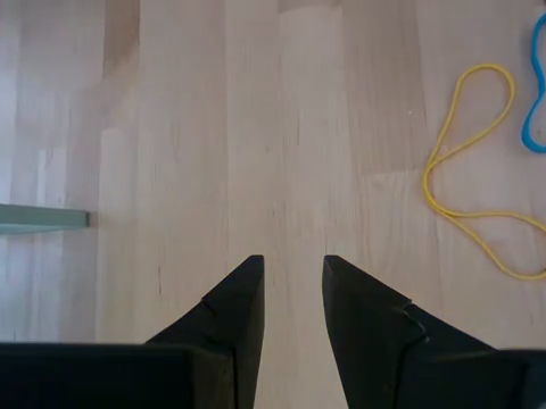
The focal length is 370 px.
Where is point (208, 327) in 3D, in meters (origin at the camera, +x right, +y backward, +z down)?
(-0.011, -0.063, 0.021)

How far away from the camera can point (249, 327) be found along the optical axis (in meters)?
0.07

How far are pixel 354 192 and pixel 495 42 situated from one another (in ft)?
0.38

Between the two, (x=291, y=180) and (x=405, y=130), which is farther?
(x=291, y=180)

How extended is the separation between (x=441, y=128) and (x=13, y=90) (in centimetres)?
45.7

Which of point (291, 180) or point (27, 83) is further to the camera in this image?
point (27, 83)

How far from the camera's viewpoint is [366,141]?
24.1 centimetres

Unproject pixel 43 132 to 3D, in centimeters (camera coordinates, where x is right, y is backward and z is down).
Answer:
(-24.6, -38.2, -7.7)

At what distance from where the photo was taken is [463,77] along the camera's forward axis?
22.1 cm

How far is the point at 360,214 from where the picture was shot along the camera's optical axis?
0.24 meters

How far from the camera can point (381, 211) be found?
0.761 feet

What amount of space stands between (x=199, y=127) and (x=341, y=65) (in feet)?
0.39

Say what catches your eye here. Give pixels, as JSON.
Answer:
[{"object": "thin yellow band", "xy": [428, 182]}]

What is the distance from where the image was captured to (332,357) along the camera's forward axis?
23.4 cm

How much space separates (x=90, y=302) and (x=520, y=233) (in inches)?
13.09

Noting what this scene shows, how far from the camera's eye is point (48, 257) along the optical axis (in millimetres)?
357

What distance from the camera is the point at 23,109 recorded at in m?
0.40

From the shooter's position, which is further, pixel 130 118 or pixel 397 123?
pixel 130 118
